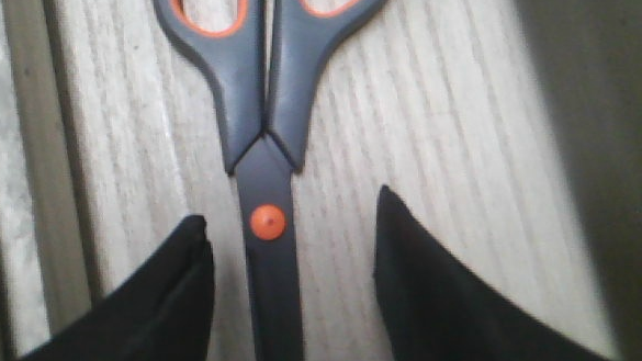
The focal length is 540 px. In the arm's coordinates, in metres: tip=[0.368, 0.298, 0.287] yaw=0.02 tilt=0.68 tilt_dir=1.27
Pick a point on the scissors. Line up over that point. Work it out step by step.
Scissors: pixel (262, 126)
Where the gripper would land: (266, 253)
Error right in the image ≈ -0.001 m
Error up in the image ≈ 0.036 m
Image right, in the arm's axes = (cos(yaw), sin(yaw)) = (cos(0.02), sin(0.02)) = (1.000, 0.020)
Image up, in the arm's axes = (-sin(yaw), cos(yaw)) = (-0.020, 1.000)
Move = error right · image right + error up · image up = -0.001 · (1.000, 0.020) + 0.036 · (-0.020, 1.000) = (-0.002, 0.036) m
New position = tip + move = (0.368, 0.298) + (-0.002, 0.036) = (0.366, 0.334) m
Distance to move = √((-0.002)² + 0.036²) = 0.036 m
Lined up already (within 0.02 m)? 0.036 ≥ 0.02, so no
